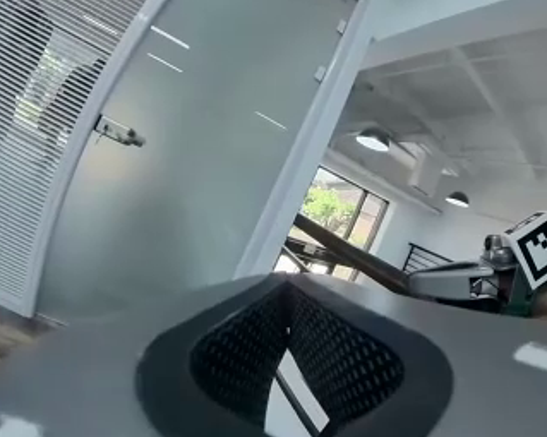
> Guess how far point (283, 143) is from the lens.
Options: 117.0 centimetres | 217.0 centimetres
117.0 centimetres
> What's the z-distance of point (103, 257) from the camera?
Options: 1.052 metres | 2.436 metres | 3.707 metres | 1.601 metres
1.052 metres
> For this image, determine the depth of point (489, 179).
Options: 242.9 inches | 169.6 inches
169.6 inches
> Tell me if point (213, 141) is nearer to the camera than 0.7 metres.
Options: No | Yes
No
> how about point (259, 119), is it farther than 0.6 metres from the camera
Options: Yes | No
Yes
